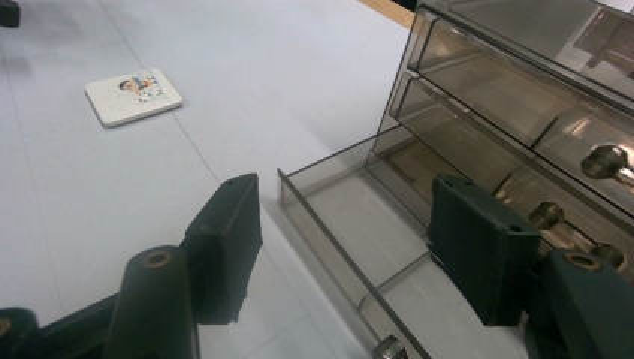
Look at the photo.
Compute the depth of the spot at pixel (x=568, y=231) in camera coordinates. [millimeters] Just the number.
141

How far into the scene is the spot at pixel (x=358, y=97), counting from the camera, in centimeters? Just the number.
28.5

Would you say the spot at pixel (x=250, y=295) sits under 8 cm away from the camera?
nope

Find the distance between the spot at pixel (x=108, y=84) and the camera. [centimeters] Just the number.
25.3

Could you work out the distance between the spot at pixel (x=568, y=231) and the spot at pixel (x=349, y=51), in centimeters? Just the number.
26.5

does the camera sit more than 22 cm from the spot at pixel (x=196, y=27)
yep

